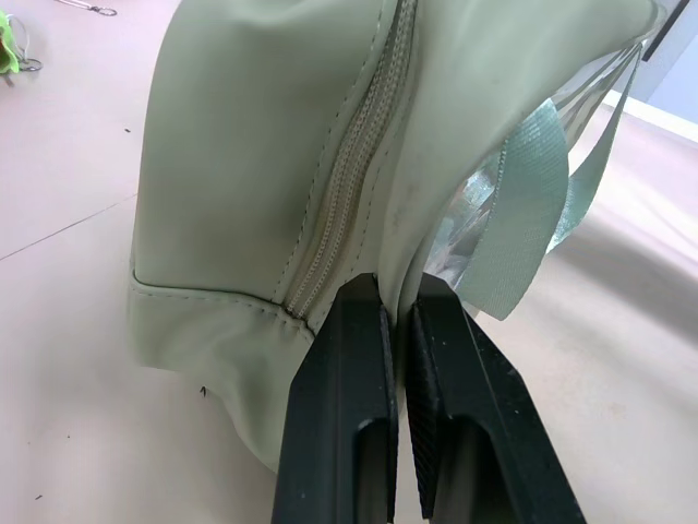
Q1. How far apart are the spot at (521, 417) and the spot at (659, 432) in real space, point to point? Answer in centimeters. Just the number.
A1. 20.1

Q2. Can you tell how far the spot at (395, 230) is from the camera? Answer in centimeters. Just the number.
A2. 7.8

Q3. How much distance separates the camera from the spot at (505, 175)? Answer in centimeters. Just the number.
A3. 10.8

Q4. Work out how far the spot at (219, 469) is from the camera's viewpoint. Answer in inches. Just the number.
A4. 5.9

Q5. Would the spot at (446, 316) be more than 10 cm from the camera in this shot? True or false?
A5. False

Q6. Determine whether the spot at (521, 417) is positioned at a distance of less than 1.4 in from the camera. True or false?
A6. False

